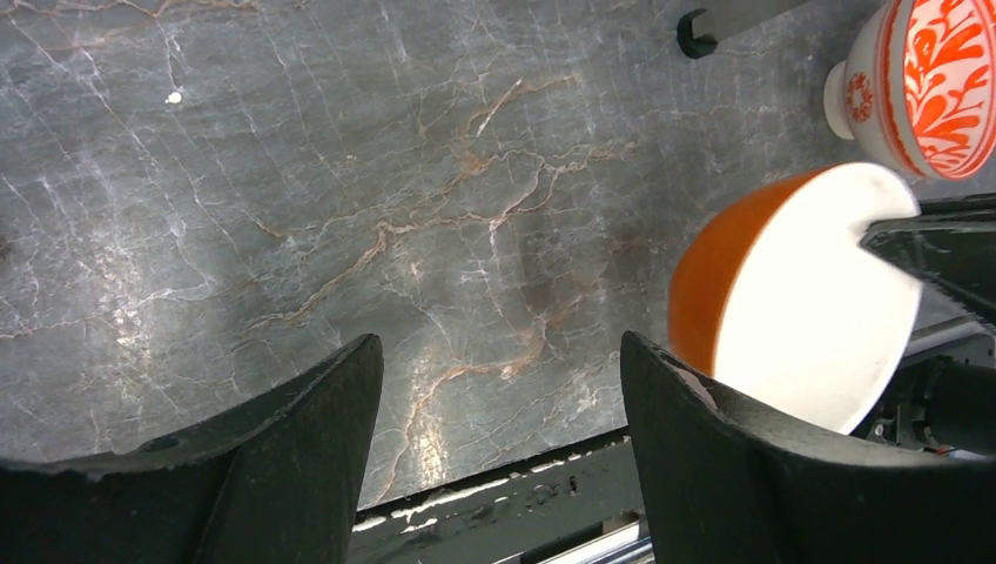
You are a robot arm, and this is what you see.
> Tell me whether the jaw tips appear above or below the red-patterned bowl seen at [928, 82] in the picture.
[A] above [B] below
B
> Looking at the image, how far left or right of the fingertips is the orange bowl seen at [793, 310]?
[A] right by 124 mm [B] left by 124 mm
A
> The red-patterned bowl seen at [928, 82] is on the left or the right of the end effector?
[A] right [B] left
A
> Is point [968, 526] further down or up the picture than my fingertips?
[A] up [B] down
B
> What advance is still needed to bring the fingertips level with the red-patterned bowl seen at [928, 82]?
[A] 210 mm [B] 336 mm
A
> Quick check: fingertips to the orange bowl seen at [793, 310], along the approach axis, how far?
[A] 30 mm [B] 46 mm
B
